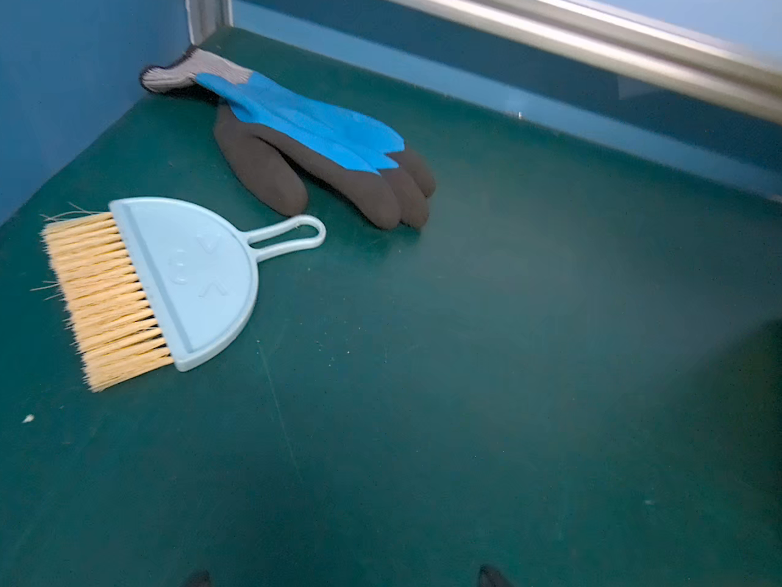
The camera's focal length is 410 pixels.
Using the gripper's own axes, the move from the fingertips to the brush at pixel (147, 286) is eleven centimetres left, one centimetre up and fourteen centimetres forward.
